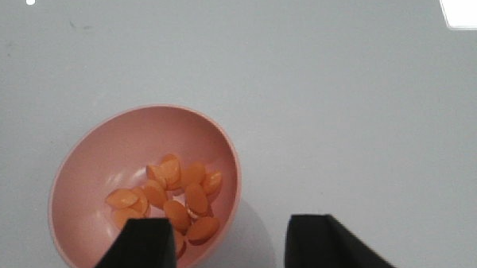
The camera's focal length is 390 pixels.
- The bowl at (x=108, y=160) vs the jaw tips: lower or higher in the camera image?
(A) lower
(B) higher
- (B)
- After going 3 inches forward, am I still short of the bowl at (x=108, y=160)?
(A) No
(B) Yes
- (B)
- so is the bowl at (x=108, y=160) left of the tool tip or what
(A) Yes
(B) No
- (A)
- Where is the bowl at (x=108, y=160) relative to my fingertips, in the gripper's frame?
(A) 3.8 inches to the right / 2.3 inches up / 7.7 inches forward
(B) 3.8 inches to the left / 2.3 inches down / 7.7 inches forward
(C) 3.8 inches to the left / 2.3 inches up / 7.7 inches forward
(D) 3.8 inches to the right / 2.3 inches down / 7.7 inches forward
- (B)
